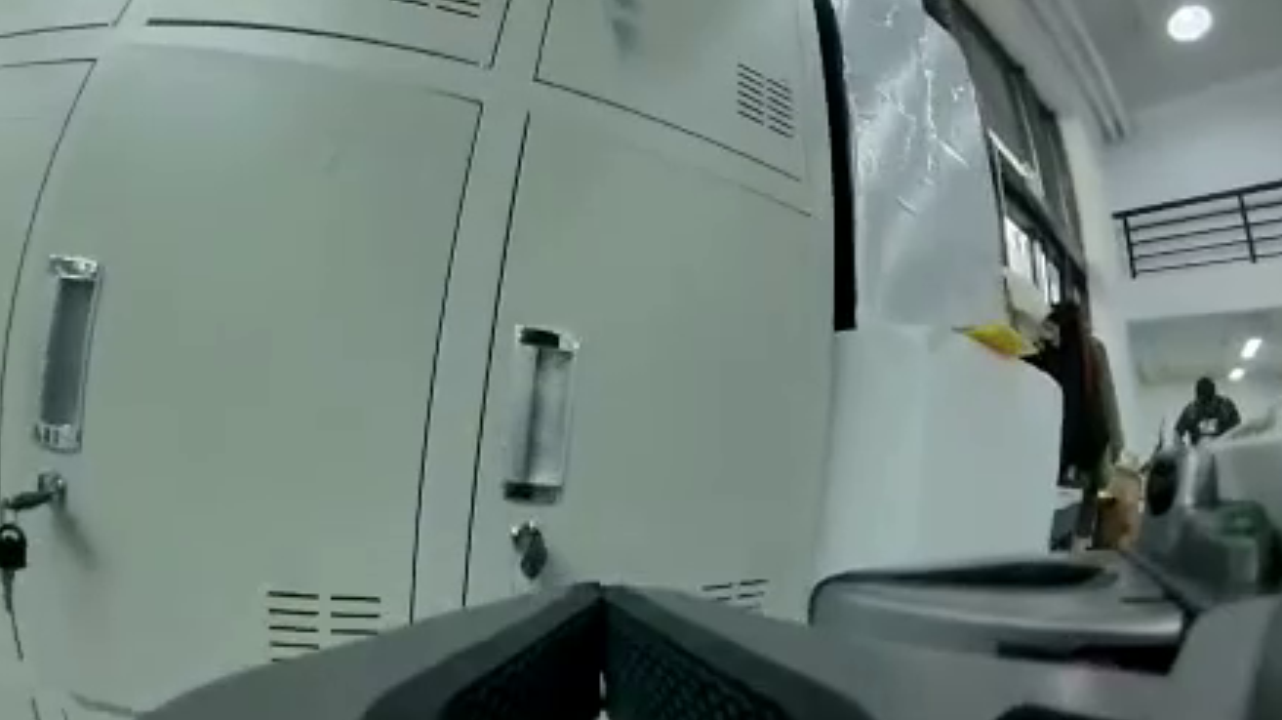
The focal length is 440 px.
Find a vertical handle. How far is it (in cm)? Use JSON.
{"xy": [545, 352], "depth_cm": 27.9}
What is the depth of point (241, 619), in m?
0.197
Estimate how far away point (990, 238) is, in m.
0.618
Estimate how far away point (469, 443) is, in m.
0.258
